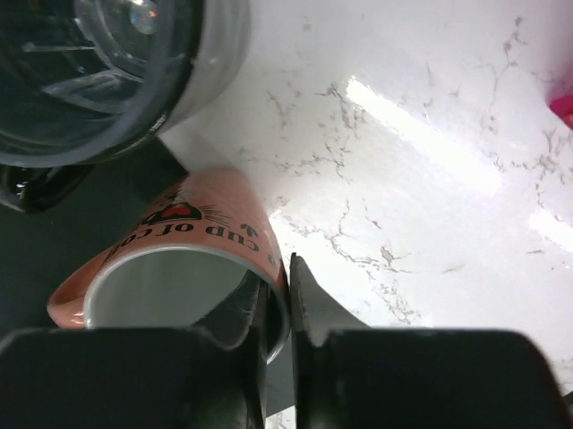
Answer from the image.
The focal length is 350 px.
Question: What depth does the camera see point 337,224 at (inches)? Round it.
Answer: 8 inches

Question: How far from the camera would you say point 450,221 is (inches)? Round it.
Answer: 8 inches

Question: Okay, point 19,300 versus point 235,18: which one's closer to the camera?
Answer: Point 235,18

Question: What's the camera's distance to point 109,242 (inches)? Round it.
Answer: 8 inches

Question: Depth to point 90,213, please. Use inches. Round it.
Answer: 8 inches

Question: Say how far point 109,242 is from point 337,224. Use inches. Round it.
Answer: 5 inches

Question: how far point 19,300 from point 450,221
Use inches. Round it.
Answer: 11 inches

Question: Less than 0.65 inches from the camera: is that where point 485,393 is? Return a boolean.
Answer: False

